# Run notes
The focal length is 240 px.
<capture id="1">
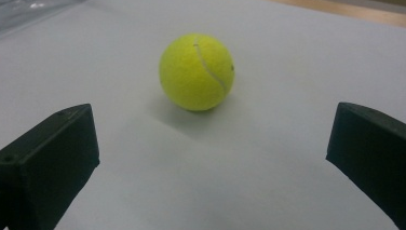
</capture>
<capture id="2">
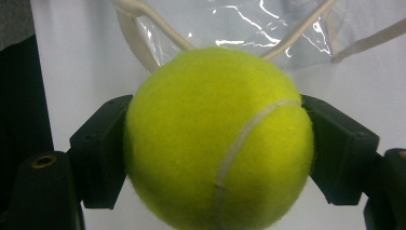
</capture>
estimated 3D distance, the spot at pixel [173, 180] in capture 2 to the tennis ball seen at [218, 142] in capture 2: 1.7cm
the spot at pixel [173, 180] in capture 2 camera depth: 6.7cm
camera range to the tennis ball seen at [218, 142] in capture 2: 6.4cm
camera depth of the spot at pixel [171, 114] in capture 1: 21.8cm
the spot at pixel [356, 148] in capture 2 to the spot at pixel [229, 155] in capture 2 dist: 3.9cm
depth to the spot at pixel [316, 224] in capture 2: 30.3cm
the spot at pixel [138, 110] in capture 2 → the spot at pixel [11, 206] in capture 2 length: 4.1cm
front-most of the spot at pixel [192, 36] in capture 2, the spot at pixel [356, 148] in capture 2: the spot at pixel [356, 148] in capture 2
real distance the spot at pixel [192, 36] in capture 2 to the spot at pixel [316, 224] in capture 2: 29.6cm
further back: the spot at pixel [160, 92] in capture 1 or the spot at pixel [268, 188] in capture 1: the spot at pixel [160, 92] in capture 1
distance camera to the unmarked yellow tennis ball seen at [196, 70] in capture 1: 17.6cm
